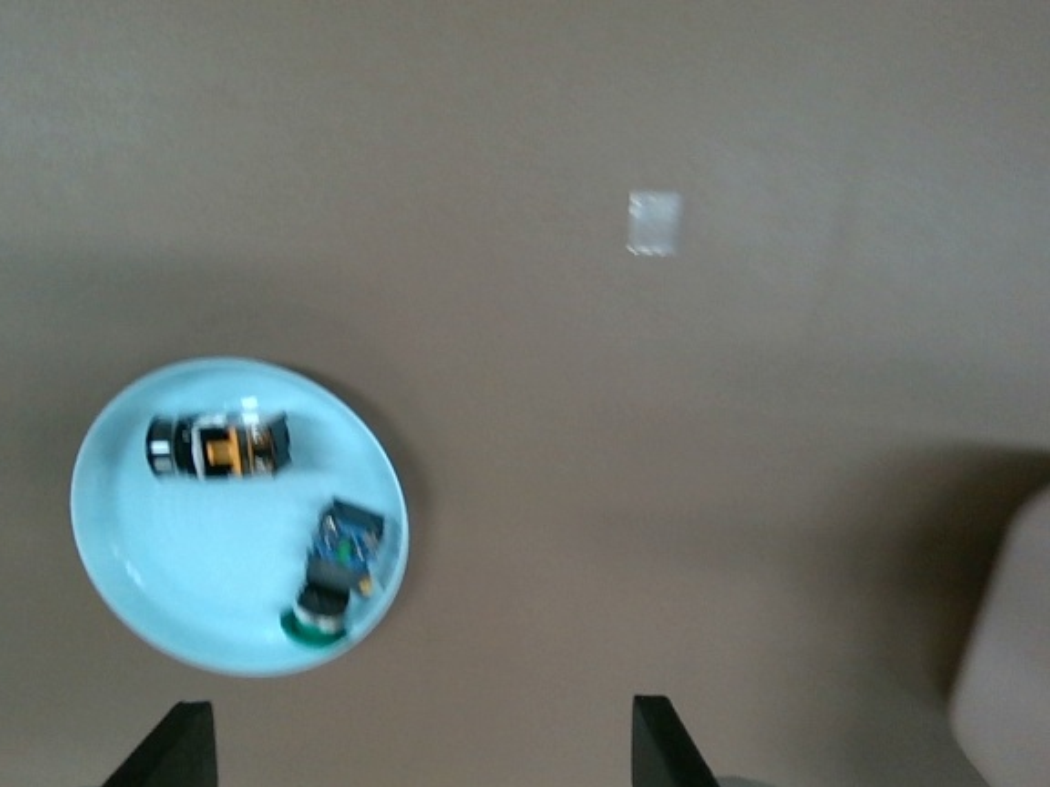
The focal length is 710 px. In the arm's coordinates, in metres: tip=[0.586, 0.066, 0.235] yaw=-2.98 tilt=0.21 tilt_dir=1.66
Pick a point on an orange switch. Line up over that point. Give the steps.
Orange switch: at (217, 445)
Going straight down, the gripper lands at: (459, 431)
Error right in the picture ≈ -0.122 m
Error up in the picture ≈ 0.005 m
Picture right, in the arm's axes = (cos(yaw), sin(yaw)) = (cos(-2.98), sin(-2.98)) = (-0.987, -0.161)
Picture up, in the arm's axes = (-sin(yaw), cos(yaw)) = (0.161, -0.987)
Move = error right * picture right + error up * picture up = -0.122 * (-0.987, -0.161) + 0.005 * (0.161, -0.987) = (0.121, 0.015) m
Target = tip + move = (0.586, 0.066) + (0.121, 0.015) = (0.707, 0.081) m
Length of the move = sqrt(0.121^2 + 0.015^2) = 0.122 m
Lined up before moving (within 0.02 m)? 0.122 >= 0.02, so no
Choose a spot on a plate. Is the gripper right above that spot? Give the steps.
Plate: at (159, 567)
Going straight down, the gripper lands at: (459, 431)
Error right in the picture ≈ -0.177 m
Error up in the picture ≈ -0.079 m
Picture right, in the arm's axes = (cos(yaw), sin(yaw)) = (cos(-2.98), sin(-2.98)) = (-0.987, -0.161)
Picture up, in the arm's axes = (-sin(yaw), cos(yaw)) = (0.161, -0.987)
Move = error right * picture right + error up * picture up = -0.177 * (-0.987, -0.161) + (-0.079) * (0.161, -0.987) = (0.162, 0.106) m
Target = tip + move = (0.586, 0.066) + (0.162, 0.106) = (0.748, 0.172) m
Length of the move = sqrt(0.162^2 + 0.106^2) = 0.194 m
Lined up (within 0.02 m)? 0.194 >= 0.02, so no
